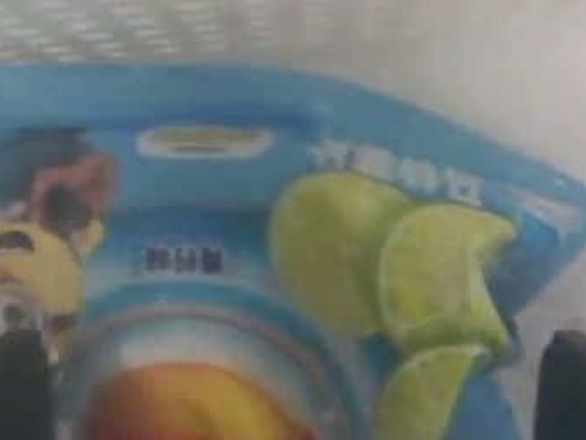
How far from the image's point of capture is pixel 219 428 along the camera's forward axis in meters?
0.139

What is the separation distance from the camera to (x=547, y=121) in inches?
6.98

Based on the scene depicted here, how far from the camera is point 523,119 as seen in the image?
0.586 feet

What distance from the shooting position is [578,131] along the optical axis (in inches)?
6.94

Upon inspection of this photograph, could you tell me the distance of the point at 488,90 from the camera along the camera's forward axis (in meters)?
0.179

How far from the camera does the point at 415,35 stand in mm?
173

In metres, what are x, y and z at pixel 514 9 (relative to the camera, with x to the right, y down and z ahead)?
(0.041, -0.039, 0.153)

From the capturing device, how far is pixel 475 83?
0.179m

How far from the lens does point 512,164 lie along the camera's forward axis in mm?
150

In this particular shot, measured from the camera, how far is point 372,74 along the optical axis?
179 millimetres

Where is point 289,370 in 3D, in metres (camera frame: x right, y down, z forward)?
(-0.001, 0.025, 0.140)
